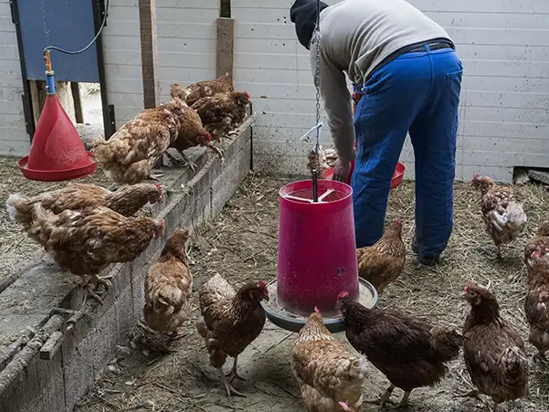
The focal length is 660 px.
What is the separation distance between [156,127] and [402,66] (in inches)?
80.5

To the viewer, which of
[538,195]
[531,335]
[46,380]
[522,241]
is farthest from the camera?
[538,195]

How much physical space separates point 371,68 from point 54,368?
9.02 feet

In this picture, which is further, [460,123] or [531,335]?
[460,123]

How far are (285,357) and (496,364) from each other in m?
1.44

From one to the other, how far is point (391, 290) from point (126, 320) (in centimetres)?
202

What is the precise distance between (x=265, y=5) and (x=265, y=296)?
454 centimetres

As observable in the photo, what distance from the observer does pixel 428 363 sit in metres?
3.52

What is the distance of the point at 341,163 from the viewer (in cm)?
483

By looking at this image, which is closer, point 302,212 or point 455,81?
point 302,212

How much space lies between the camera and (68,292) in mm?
3672

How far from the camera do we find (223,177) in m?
6.80

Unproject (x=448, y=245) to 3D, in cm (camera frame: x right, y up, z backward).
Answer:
(156, -35, -588)

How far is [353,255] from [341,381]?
0.82 metres

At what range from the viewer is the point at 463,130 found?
24.4ft

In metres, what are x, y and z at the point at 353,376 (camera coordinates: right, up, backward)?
(0.38, -0.81, -3.13)

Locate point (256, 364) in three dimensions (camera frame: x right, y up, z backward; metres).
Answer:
(-0.12, -1.01, -4.20)

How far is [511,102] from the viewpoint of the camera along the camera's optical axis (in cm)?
725

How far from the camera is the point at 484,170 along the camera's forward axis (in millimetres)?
7522

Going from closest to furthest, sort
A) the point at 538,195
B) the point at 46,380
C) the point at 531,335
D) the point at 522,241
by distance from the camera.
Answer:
1. the point at 46,380
2. the point at 531,335
3. the point at 522,241
4. the point at 538,195

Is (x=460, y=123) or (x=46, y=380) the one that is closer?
(x=46, y=380)

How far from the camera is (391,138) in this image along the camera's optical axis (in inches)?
180

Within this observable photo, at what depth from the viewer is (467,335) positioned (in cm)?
361
